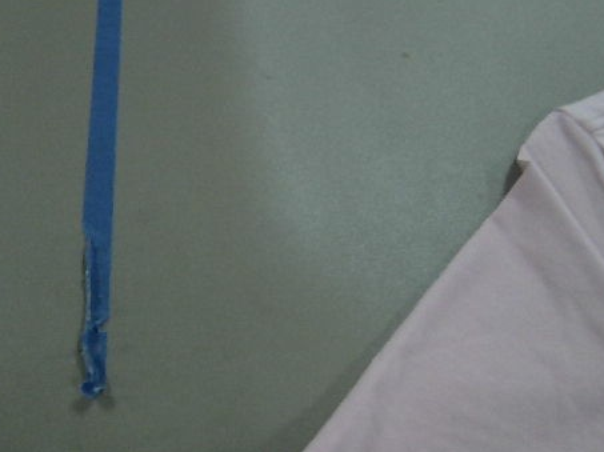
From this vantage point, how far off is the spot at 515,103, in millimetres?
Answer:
Around 263 mm.
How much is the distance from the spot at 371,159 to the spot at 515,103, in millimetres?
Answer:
Around 71 mm.
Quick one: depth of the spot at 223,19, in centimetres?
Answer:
Around 26.2 cm.
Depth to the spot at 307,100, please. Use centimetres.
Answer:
Around 24.6 cm.
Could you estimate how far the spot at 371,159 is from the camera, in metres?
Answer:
Around 0.236 m.
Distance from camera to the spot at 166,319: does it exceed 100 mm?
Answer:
Yes.
